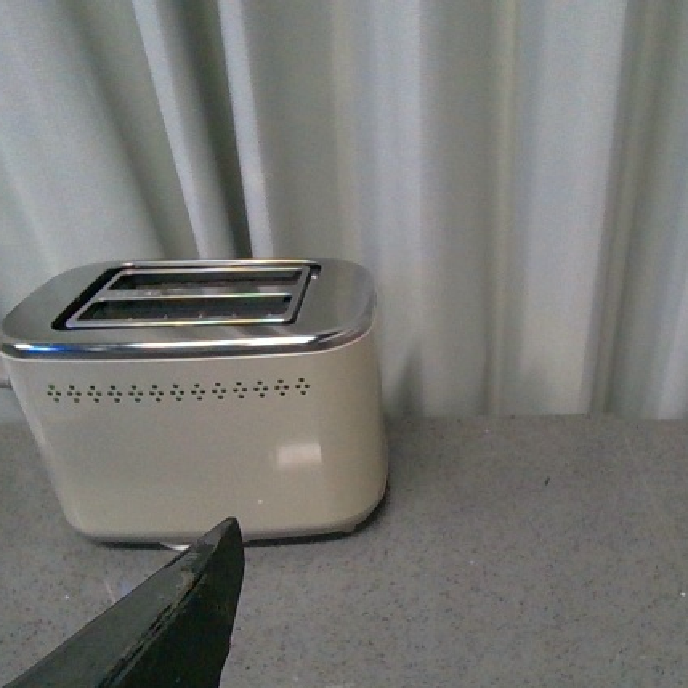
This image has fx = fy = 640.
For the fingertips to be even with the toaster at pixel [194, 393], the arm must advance 27.9 cm.
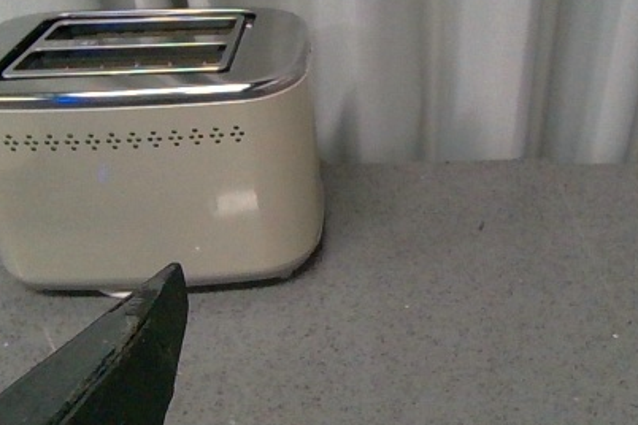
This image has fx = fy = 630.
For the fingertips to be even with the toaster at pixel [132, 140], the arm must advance 27.9 cm.
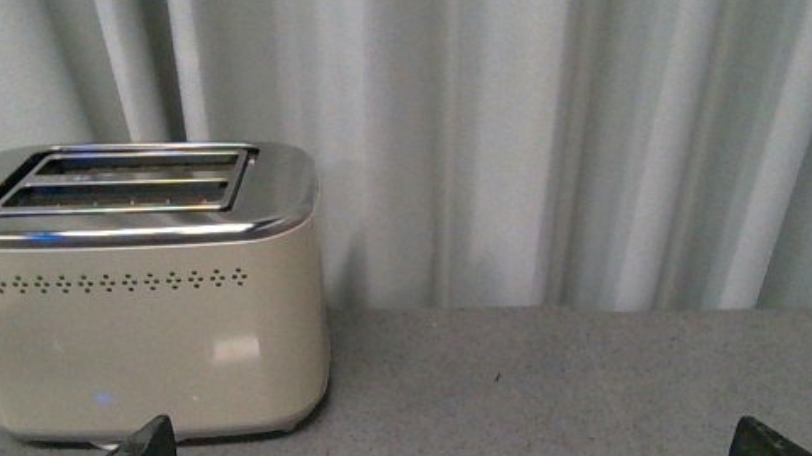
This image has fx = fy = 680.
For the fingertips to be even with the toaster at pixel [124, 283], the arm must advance 28.0 cm.
